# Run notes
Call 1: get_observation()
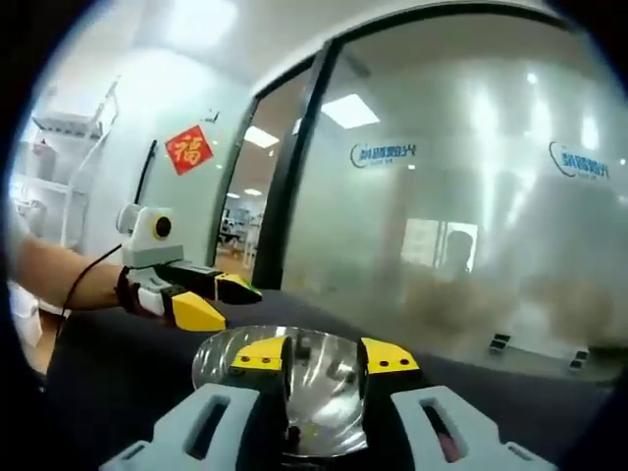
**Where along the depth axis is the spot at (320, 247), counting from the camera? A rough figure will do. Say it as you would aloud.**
seven hundred sixty-two millimetres

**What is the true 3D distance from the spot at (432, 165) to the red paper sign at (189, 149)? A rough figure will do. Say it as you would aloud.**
one thousand seven hundred thirty-eight millimetres

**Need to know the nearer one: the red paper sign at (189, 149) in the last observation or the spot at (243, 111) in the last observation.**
the red paper sign at (189, 149) in the last observation

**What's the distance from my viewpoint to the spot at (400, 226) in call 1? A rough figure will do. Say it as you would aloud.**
five hundred fifty-six millimetres

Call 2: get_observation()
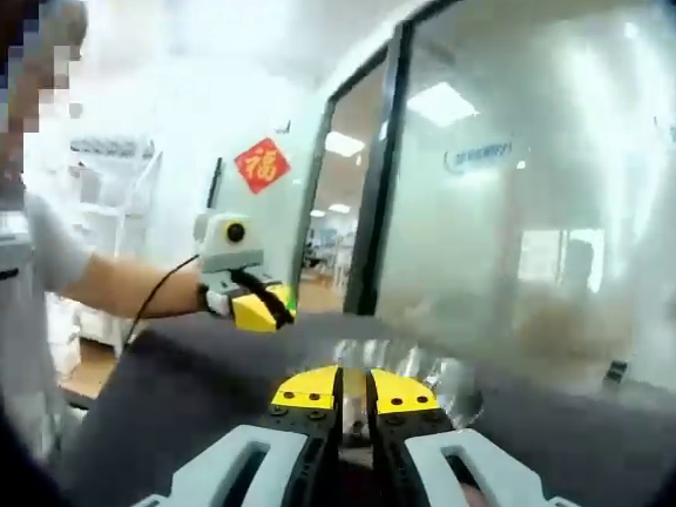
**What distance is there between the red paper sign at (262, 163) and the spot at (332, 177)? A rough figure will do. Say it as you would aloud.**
five hundred fifty-nine millimetres

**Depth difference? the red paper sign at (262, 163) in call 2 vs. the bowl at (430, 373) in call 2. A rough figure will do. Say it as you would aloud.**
one thousand five hundred three millimetres

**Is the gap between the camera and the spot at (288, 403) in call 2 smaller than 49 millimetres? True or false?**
false

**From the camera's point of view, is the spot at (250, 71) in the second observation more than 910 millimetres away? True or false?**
true

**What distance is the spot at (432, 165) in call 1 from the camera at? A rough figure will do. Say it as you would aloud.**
four hundred ninety-nine millimetres

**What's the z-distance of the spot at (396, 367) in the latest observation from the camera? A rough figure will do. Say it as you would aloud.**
two hundred seventy-four millimetres

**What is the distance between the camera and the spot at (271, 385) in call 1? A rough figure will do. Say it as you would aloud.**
sixty-three millimetres

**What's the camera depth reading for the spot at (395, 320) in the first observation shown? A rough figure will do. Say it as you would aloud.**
five hundred thirty millimetres

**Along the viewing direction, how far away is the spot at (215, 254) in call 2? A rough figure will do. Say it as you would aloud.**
two hundred sixty-six millimetres

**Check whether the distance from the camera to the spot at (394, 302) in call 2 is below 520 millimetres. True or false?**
false

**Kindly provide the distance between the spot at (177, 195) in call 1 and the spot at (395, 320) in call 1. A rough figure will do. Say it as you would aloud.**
one thousand seven hundred ten millimetres

